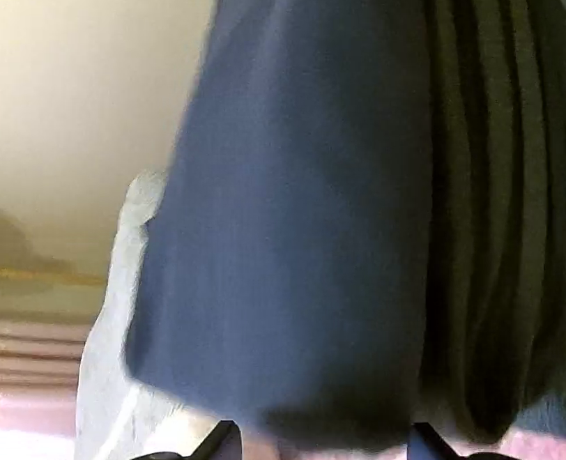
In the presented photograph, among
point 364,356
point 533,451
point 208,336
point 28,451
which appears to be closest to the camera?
point 364,356

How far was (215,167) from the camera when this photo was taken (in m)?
0.226

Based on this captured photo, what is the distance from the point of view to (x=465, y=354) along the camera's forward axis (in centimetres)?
17.0

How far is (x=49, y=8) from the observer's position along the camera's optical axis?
115.1cm

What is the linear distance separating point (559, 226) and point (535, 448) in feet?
0.600

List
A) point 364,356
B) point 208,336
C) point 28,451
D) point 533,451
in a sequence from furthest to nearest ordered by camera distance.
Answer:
point 28,451 → point 533,451 → point 208,336 → point 364,356

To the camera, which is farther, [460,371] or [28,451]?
[28,451]

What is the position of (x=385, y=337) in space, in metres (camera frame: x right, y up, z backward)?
(0.032, -0.033, -0.158)

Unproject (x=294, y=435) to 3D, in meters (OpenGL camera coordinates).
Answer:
(0.003, -0.066, -0.158)

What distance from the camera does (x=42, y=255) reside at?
5.837 feet

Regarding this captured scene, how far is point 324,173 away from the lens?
0.547 ft

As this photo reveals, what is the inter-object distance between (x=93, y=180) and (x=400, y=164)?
1.587 metres

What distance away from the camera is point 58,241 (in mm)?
1754

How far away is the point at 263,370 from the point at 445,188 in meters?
0.090

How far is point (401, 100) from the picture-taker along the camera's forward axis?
170 mm

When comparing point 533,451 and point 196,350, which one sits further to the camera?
point 533,451

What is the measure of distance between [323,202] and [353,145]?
21mm

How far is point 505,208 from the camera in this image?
0.189 meters

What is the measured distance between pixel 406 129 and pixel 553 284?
3.87 inches

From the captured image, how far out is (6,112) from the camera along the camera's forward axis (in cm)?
132.6

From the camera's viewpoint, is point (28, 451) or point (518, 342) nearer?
point (518, 342)

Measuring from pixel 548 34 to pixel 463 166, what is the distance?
10.2cm

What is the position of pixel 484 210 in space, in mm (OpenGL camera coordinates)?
(75, 9, -185)
